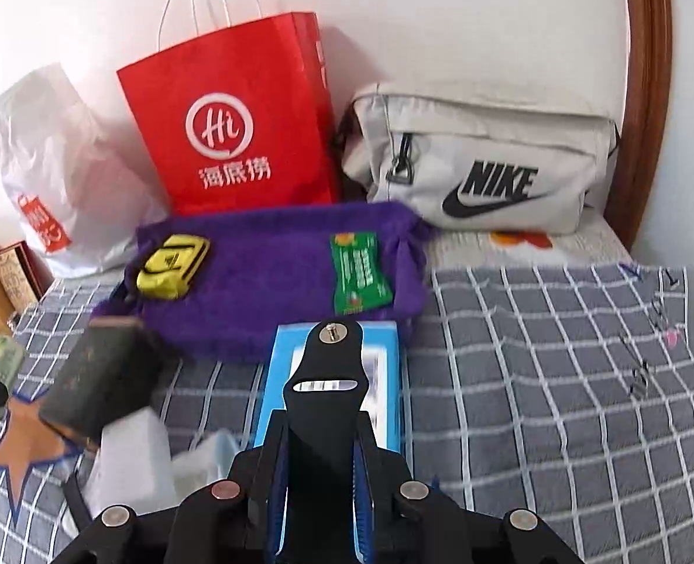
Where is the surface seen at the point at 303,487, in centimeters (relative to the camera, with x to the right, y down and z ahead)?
(-1.2, 6.0, 9.4)

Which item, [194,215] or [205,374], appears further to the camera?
[194,215]

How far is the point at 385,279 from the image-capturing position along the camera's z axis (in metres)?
0.36

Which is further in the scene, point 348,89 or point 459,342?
point 348,89

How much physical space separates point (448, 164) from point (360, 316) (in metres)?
0.20

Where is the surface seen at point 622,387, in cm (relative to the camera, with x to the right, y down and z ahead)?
(24.9, 8.2, 24.3)

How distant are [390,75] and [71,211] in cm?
45.6

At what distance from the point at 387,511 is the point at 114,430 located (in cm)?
23.9

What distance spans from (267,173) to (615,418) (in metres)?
0.45

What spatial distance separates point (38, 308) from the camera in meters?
0.42

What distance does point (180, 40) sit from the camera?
392 millimetres

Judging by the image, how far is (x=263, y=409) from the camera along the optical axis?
0.21 metres

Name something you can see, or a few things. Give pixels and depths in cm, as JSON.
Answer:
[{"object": "Nike bag", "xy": [483, 166], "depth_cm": 37.1}]

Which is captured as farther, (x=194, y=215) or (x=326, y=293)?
(x=194, y=215)

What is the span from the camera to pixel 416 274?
0.34 metres

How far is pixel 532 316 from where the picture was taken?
31.9cm

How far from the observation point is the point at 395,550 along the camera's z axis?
0.06m

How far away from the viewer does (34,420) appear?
26.9 cm
